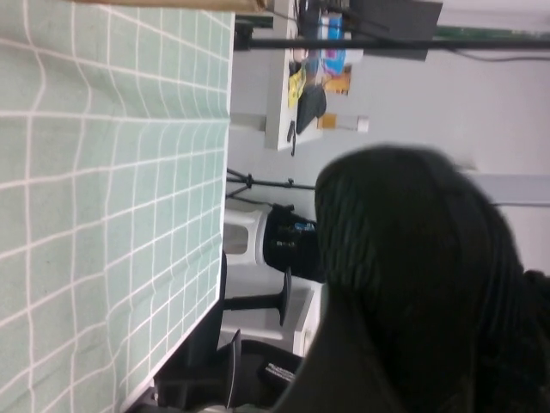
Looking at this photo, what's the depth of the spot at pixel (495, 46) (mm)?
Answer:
784 millimetres
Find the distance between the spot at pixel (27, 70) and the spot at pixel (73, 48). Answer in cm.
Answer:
5 centimetres
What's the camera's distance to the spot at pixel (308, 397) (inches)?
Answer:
3 inches
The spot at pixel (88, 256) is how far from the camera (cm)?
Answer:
38 centimetres
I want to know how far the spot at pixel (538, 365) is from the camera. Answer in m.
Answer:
0.11 metres
